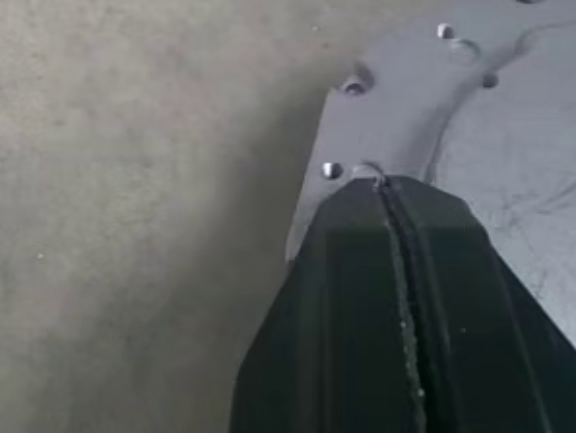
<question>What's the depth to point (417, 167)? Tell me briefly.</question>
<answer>Point (417, 167) lies at roughly 112 millimetres from the camera.</answer>
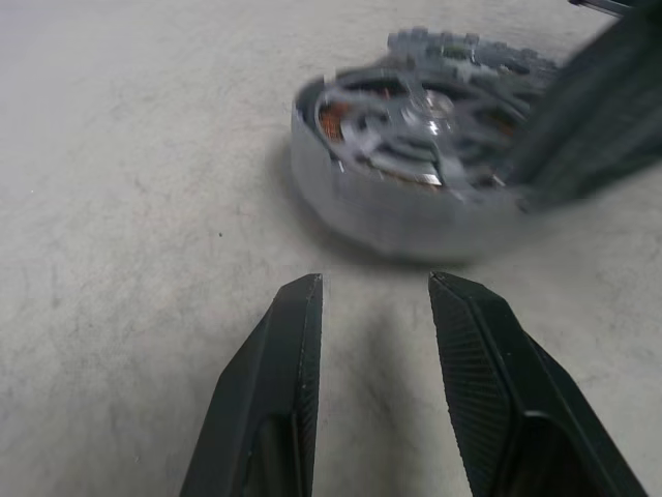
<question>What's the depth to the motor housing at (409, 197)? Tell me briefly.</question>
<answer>The motor housing at (409, 197) lies at roughly 106 millimetres from the camera.</answer>
